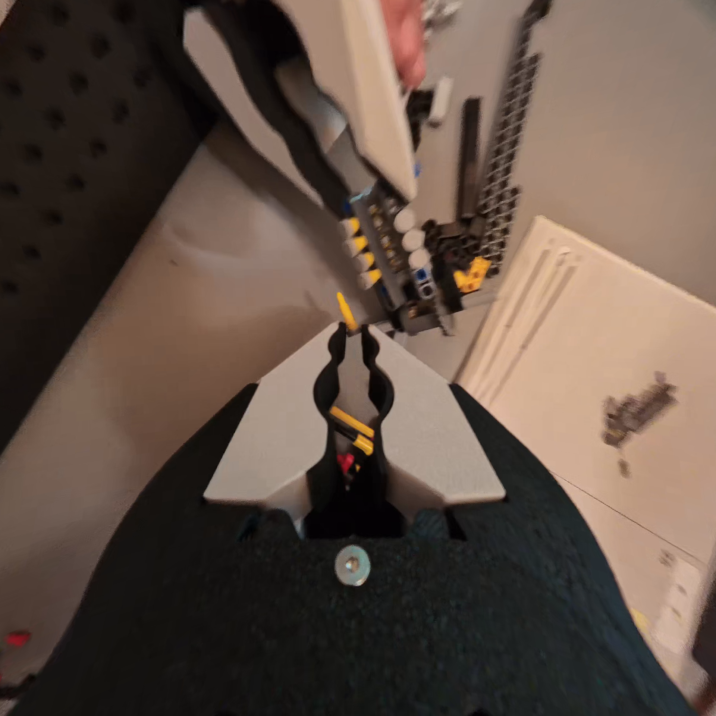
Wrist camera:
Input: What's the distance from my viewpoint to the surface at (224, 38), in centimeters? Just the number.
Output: 10.9
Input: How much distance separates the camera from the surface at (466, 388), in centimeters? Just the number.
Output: 19.2
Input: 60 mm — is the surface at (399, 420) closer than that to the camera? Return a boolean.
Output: false
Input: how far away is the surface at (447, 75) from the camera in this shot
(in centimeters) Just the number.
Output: 18.2
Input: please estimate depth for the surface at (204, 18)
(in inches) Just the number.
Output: 4.2
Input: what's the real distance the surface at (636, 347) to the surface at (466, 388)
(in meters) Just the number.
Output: 0.120
